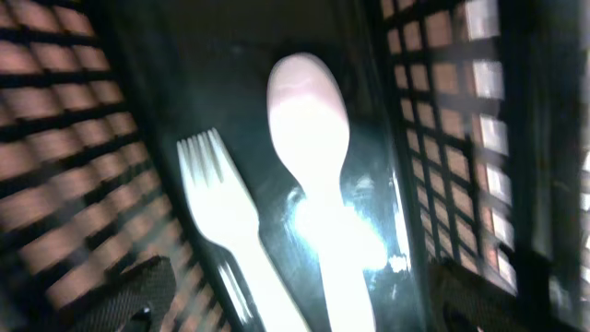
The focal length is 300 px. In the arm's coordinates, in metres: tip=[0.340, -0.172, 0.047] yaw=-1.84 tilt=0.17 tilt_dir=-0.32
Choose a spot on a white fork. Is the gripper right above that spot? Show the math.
White fork: pixel (222, 207)
Where the gripper would land: (294, 204)
Offset right in the image ~ -0.036 m
Offset up in the image ~ -0.003 m
Image right, in the arm's axes = (cos(yaw), sin(yaw)) = (cos(-1.84), sin(-1.84)) = (-0.266, -0.964)
Image up, in the arm's axes = (-sin(yaw), cos(yaw)) = (0.964, -0.266)
Move = offset right * image right + offset up * image up = -0.036 * (-0.266, -0.964) + (-0.003) * (0.964, -0.266) = (0.007, 0.036) m
Target = tip + move = (0.340, -0.172) + (0.007, 0.036) = (0.347, -0.136) m
Length of the move = sqrt(0.007**2 + 0.036**2) = 0.037 m
Lined up (within 0.02 m)? 0.037 >= 0.02, so no
